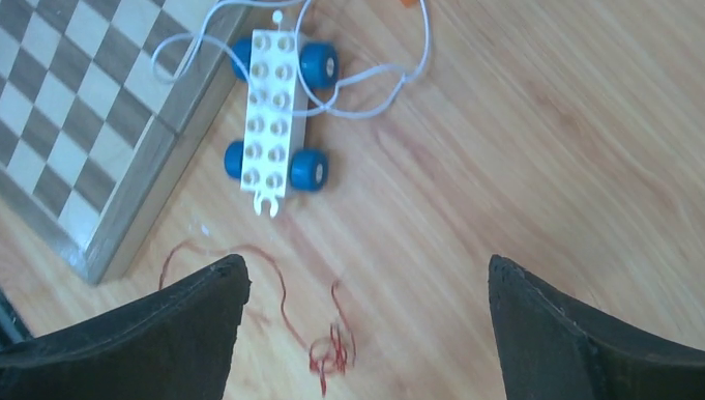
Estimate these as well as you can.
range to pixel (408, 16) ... 26 centimetres
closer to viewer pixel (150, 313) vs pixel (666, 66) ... pixel (150, 313)
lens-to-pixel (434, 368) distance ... 28 centimetres
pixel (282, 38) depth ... 26 centimetres
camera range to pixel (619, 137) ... 23 centimetres
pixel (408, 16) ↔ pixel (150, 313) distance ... 23 centimetres
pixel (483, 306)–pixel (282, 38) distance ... 20 centimetres
